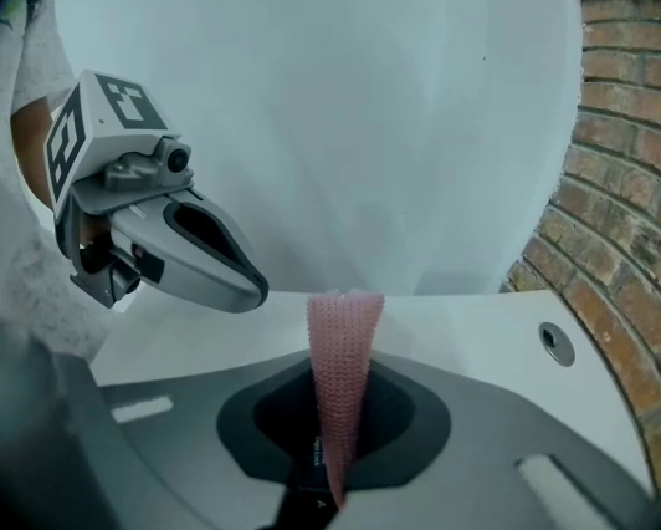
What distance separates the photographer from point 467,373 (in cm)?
12.4

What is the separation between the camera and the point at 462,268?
1.055 ft

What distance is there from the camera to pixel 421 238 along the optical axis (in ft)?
1.054

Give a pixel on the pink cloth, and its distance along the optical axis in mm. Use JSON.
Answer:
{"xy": [344, 356], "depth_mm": 71}

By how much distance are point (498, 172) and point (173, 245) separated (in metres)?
0.386

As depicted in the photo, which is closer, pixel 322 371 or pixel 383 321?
pixel 322 371

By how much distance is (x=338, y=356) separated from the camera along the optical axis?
71mm

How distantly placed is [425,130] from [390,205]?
153 millimetres

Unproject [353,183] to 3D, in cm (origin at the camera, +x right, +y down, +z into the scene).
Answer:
(4.3, -15.5, 33.7)

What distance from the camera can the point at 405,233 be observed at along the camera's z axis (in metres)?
0.344

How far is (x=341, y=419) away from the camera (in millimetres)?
82

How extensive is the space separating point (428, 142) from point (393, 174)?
8.5 centimetres

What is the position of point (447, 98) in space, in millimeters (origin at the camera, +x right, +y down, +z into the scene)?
(184, -265, 205)

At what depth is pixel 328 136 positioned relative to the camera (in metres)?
0.303

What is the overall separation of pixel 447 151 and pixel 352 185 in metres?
0.180

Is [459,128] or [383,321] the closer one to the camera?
[383,321]

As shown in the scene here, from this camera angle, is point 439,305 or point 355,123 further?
point 355,123

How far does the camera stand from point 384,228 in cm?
35.7
